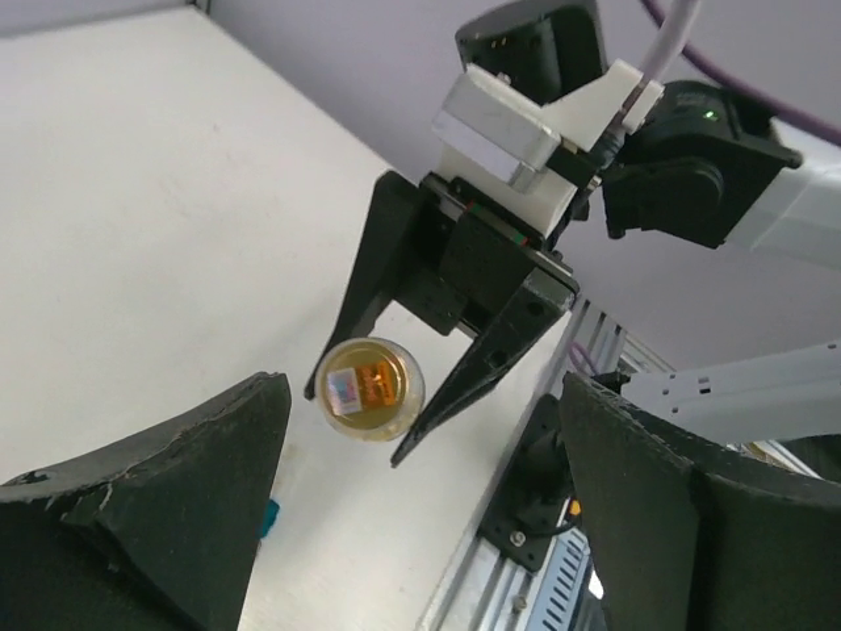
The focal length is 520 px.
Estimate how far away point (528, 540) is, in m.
0.493
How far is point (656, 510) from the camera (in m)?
0.086
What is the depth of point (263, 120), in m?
0.660
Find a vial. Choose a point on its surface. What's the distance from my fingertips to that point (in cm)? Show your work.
Where the fingertips would meet: at (421, 383), depth: about 14.9 cm
Vial: at (369, 380), depth: about 21.2 cm
Forward = object depth - fingertip depth = 21.2 - 14.9 = 6.3 cm
Right of the fingertips: about -2.1 cm
Down from the fingertips: about 0.6 cm
Distance = sqrt(forward^2 + right^2 + down^2) = sqrt(6.3^2 + (-2.1)^2 + 0.6^2) = 6.7 cm
